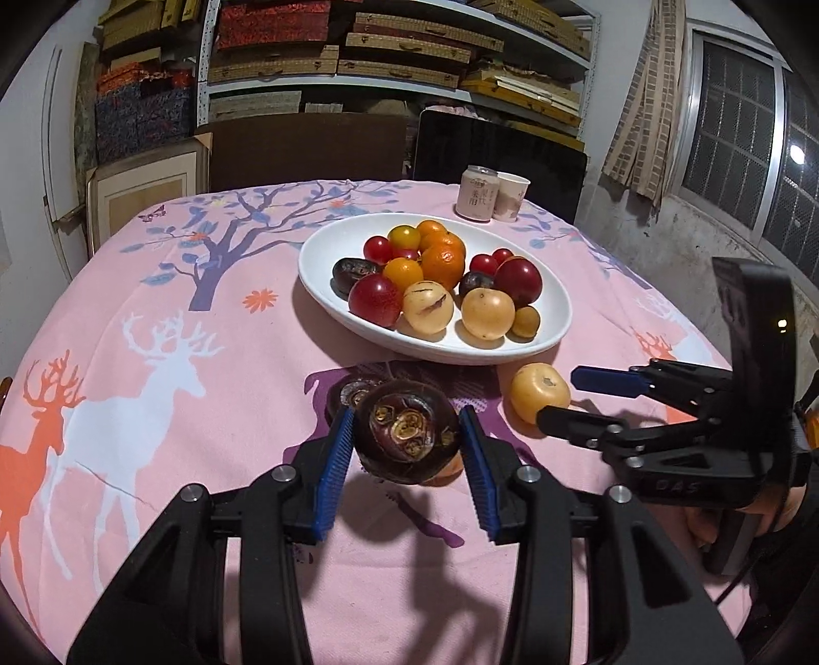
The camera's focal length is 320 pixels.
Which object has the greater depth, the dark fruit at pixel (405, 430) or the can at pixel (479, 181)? The can.
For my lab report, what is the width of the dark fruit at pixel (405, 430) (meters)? 0.038 meters.
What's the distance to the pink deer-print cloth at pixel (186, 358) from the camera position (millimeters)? 194 millimeters.
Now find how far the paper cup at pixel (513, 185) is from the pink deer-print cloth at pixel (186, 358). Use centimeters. 53.3 centimeters.
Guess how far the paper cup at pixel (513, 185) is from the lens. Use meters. 0.481 meters.
